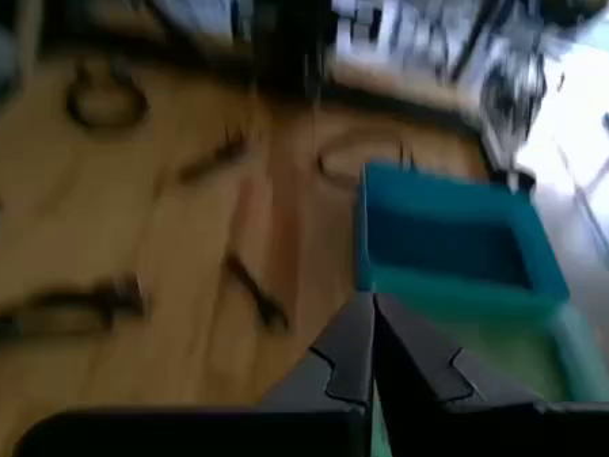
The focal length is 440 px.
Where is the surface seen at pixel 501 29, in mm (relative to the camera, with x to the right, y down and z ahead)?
(1246, -1262, 2699)

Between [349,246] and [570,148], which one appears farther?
[570,148]

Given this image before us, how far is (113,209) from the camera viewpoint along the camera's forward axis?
1.719ft

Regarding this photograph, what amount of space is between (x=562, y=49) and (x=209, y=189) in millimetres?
3379

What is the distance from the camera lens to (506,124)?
2247mm

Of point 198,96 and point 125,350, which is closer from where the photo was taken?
point 125,350

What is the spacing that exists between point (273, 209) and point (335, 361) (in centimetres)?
51.5

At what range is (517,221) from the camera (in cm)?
63.0

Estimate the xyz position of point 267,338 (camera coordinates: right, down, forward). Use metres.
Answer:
(-0.037, 0.114, 0.457)

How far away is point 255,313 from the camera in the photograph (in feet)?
1.552

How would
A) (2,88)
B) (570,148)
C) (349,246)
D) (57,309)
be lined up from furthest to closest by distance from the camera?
(570,148)
(2,88)
(349,246)
(57,309)

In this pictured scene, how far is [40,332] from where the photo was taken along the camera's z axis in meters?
0.413

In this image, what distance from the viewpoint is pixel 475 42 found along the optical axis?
8.497 ft

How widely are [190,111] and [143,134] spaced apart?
0.296 ft

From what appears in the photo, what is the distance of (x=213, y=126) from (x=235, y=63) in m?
0.166

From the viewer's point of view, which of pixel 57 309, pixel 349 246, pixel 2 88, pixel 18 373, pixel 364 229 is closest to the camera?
pixel 18 373

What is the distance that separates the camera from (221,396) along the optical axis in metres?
0.408

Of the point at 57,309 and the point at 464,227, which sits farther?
the point at 464,227

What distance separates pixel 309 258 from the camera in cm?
53.9

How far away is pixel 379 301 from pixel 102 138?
1.939 feet

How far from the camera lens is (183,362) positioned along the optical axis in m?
0.422

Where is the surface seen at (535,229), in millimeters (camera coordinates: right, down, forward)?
(322, 2, 590)

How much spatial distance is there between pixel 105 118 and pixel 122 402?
0.401 metres
